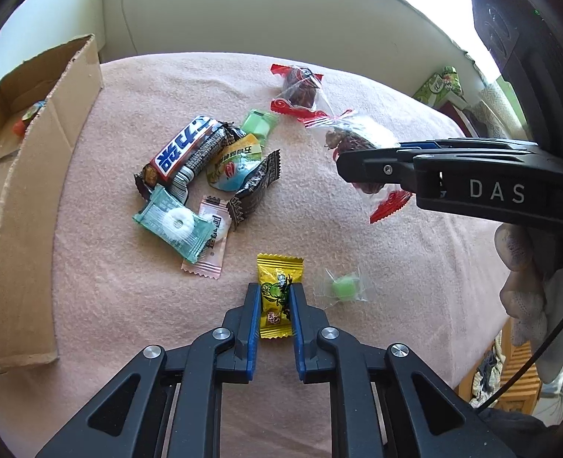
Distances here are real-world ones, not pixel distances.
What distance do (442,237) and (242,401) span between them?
230mm

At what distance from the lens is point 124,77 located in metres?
0.152

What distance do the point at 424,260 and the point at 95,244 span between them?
0.836ft

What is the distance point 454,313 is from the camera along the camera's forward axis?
0.167 meters

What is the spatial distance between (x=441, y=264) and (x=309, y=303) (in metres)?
0.150

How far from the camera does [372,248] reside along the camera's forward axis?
0.163 meters

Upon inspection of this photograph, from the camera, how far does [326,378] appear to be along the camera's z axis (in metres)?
0.067

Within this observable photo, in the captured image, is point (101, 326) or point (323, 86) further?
point (323, 86)

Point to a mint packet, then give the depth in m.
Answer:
(174, 222), 0.116 m

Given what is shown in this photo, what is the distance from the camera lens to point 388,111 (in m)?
0.249

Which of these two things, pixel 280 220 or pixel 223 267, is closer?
pixel 223 267

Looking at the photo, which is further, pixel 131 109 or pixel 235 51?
pixel 235 51

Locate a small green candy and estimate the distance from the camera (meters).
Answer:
[344, 289], 0.138 meters

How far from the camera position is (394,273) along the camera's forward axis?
0.528 ft

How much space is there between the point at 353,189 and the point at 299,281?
0.096 m

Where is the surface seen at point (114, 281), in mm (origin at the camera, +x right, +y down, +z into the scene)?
(-94, 29, 101)

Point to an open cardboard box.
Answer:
(32, 193)

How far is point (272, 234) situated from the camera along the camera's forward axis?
0.470 feet

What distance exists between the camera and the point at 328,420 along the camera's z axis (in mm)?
106

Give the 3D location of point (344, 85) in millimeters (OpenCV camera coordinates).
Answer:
(82, -184, 242)

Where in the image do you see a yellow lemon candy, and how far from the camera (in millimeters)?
(280,270), 124 millimeters
